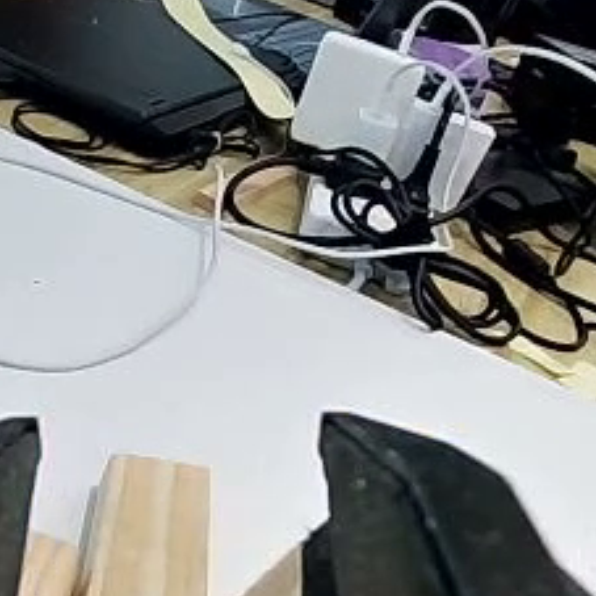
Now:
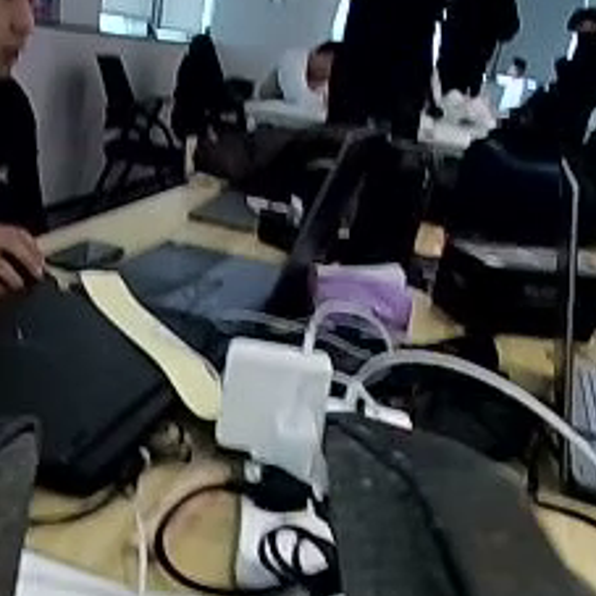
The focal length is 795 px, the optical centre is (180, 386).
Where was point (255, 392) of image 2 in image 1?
[343, 79]
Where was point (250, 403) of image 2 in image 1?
[337, 89]
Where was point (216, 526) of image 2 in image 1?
[281, 201]
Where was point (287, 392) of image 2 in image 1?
[376, 84]
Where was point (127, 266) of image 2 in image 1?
out of view
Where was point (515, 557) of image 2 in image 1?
on the gripper
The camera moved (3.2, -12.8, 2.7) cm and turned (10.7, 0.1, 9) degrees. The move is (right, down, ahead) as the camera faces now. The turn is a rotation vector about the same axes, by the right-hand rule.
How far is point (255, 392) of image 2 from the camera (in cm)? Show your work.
In image 1: (343, 79)
Lens distortion: small
Corrected for the turn = (343, 79) rotated by (-10.7, -0.1, -9) degrees = (297, 219)
Parallax in y = 219 - 392 = -173 px
Pixels from centre = 219 - 386 = -167 px
Depth = (focal length × move down - pixels from centre × move ahead) / parallax = (795 × (-12.8) - (-167) × 2.7) / (-173) = (-10176 - (-450.9)) / (-173) = -9725.1 / (-173) = 56.2 cm
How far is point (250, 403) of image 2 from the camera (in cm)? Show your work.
In image 1: (337, 89)
Lens distortion: small
Corrected for the turn = (337, 89) rotated by (-10.7, -0.1, -9) degrees = (293, 229)
Parallax in y = 229 - 403 = -174 px
Pixels from centre = 229 - 386 = -157 px
Depth = (focal length × move down - pixels from centre × move ahead) / parallax = (795 × (-12.8) - (-157) × 2.7) / (-174) = (-10176 - (-423.9)) / (-174) = -9752.1 / (-174) = 56.0 cm
